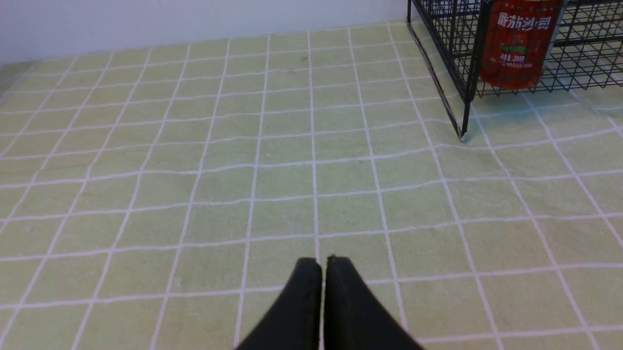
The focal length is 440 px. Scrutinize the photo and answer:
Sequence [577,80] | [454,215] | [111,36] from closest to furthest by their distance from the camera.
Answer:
[454,215] → [577,80] → [111,36]

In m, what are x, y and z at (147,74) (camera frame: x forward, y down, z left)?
(0.502, -0.121, 0.189)

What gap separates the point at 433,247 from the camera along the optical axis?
0.956 ft

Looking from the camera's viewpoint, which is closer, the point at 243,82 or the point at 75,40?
the point at 243,82

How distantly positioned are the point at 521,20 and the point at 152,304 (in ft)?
1.075

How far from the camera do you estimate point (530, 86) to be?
37.2 centimetres

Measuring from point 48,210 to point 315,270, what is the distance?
32.0 centimetres

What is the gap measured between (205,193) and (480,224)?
20.6 centimetres

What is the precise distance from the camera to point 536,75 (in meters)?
0.364

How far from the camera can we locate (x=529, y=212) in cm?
30.7

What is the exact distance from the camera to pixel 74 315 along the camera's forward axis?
0.276 m

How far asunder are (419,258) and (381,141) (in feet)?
0.408

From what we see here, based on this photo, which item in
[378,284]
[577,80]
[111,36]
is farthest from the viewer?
[111,36]

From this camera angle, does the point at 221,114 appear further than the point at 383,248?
Yes

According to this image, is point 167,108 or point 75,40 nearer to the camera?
point 167,108

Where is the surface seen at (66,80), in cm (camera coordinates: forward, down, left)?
(50.8, -11.5, 28.4)

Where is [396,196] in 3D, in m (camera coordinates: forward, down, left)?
(0.328, 0.012, -0.062)

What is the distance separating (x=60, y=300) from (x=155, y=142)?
0.165 metres

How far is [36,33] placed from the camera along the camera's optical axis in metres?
0.534

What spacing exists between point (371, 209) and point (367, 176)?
3.6 cm

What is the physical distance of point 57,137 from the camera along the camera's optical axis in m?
0.424

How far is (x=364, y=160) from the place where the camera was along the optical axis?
1.188 ft

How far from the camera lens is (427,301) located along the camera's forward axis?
0.263 metres
